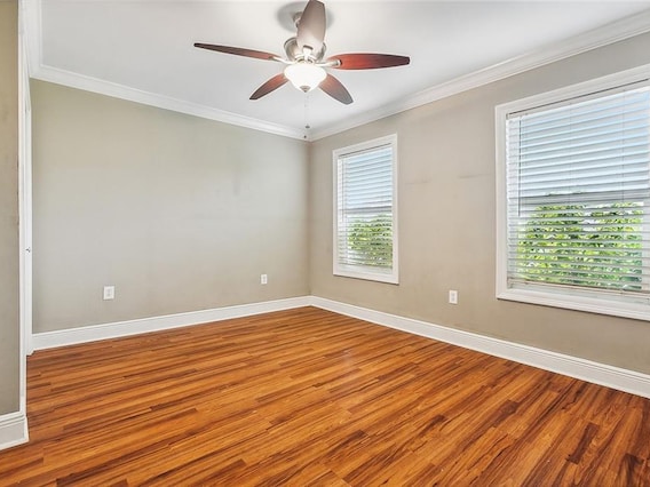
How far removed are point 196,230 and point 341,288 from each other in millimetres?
1924

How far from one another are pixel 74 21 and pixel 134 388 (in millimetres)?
2500

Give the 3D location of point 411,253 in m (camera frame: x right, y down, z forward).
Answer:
(0.93, 0.11, 3.53)

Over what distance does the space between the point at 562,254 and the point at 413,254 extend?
1361mm

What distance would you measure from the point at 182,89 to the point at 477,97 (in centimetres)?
283

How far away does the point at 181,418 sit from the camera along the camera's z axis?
1905 millimetres

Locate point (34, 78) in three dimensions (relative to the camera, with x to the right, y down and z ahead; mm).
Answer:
(-2495, -1427, 3010)

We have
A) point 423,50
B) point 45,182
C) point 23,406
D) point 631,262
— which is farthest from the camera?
point 45,182

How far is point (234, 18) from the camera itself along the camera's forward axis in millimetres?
2231

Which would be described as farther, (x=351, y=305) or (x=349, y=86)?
(x=351, y=305)

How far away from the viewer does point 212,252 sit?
158 inches

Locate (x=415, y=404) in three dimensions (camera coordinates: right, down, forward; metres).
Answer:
(0.56, 0.98, 2.01)

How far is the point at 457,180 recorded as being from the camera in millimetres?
3095

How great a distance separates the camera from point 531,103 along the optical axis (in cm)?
257

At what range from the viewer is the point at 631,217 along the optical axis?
212 centimetres

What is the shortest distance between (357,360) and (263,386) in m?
0.81

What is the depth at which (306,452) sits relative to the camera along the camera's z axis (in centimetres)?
159

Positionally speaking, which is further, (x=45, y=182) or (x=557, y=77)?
(x=45, y=182)

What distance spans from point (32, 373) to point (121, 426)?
1267 mm

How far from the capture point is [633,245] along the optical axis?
2.12 metres

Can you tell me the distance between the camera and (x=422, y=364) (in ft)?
8.63

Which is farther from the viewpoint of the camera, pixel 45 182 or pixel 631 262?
pixel 45 182

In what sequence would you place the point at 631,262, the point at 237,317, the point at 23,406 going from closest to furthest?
the point at 23,406, the point at 631,262, the point at 237,317
